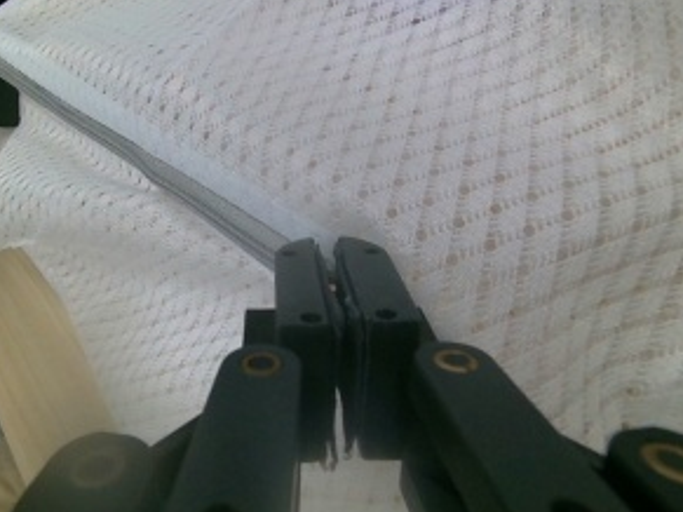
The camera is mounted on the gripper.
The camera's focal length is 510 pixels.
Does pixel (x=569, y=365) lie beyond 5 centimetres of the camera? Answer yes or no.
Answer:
yes
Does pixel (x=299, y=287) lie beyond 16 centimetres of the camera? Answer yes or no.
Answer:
no
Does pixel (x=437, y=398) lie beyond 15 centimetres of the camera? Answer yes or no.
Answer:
no
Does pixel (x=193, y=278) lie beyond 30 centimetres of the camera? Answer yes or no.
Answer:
no
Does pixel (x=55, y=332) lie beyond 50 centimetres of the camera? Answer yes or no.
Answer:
no
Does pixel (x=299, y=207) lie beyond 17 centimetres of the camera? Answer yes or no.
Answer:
no
